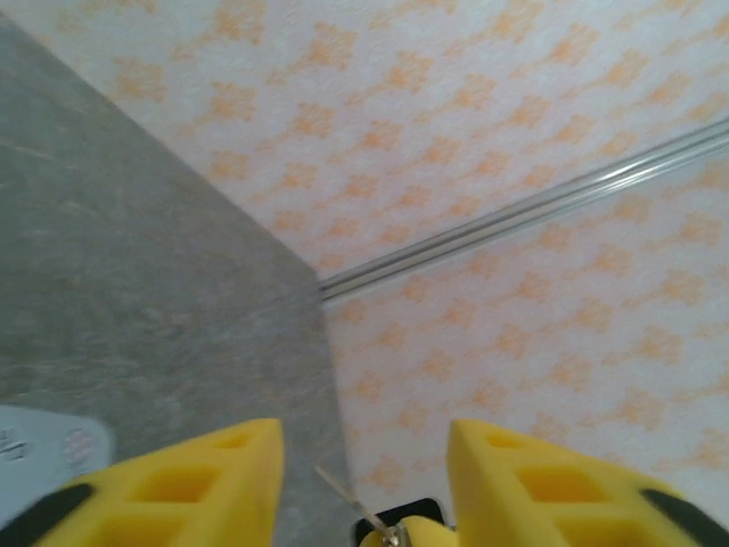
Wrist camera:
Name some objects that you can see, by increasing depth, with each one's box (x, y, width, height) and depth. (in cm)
black object: [352, 498, 93, 49], 19.1 cm
white plastic device: [0, 406, 114, 122], 20.3 cm

